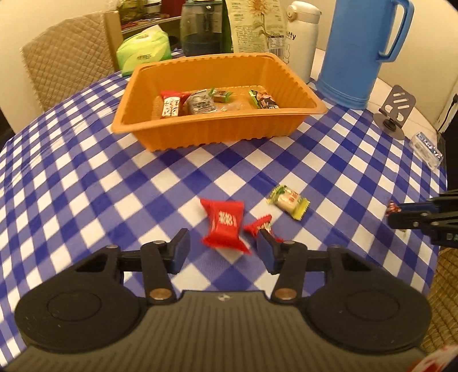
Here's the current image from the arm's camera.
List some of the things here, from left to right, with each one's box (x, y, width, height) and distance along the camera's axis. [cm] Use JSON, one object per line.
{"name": "orange plastic basket", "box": [112, 53, 215, 98], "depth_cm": 28.6}
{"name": "green tissue pack", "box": [116, 25, 56, 51], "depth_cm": 41.0}
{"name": "red candy packet", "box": [160, 91, 29, 27], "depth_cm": 29.7}
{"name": "glass kettle", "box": [180, 0, 43, 56], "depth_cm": 38.9}
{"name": "clear plastic snack packet", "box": [186, 90, 31, 24], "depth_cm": 31.8}
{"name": "red candy packet", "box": [200, 199, 52, 55], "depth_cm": 19.6}
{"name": "clear plastic snack packet", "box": [220, 102, 23, 10], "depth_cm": 32.6}
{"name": "sunflower seed bag", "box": [225, 0, 61, 58], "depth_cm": 39.4}
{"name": "red candy packet", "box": [243, 214, 41, 29], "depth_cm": 20.8}
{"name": "white bottle", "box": [283, 1, 38, 82], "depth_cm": 29.6}
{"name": "blue plastic pitcher", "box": [316, 0, 98, 109], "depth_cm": 25.0}

